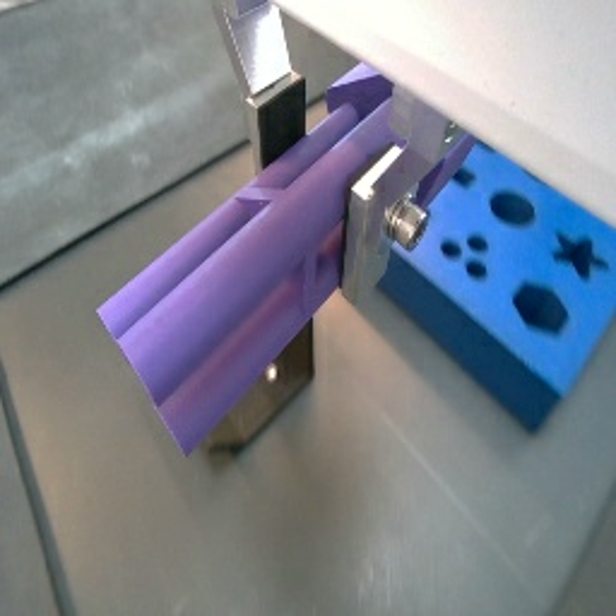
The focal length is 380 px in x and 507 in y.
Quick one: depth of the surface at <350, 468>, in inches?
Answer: Along the camera's viewing axis, the surface at <350, 468> is 11.8 in out.
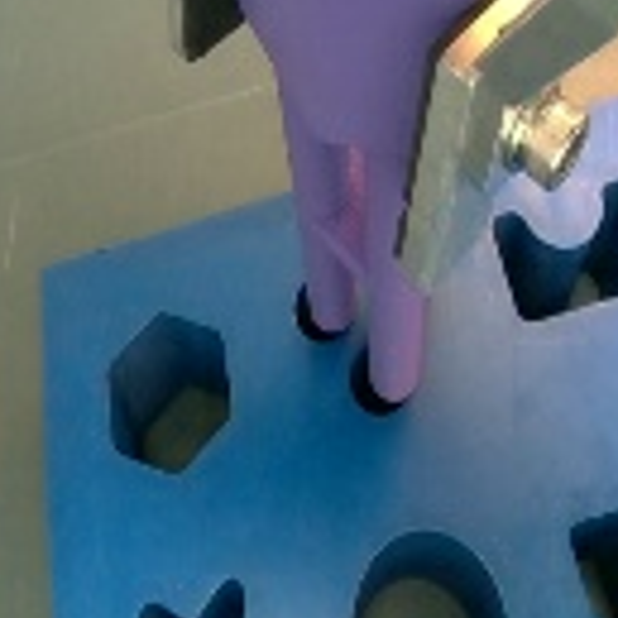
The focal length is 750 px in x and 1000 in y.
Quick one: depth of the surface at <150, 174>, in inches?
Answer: Along the camera's viewing axis, the surface at <150, 174> is 13.2 in out.
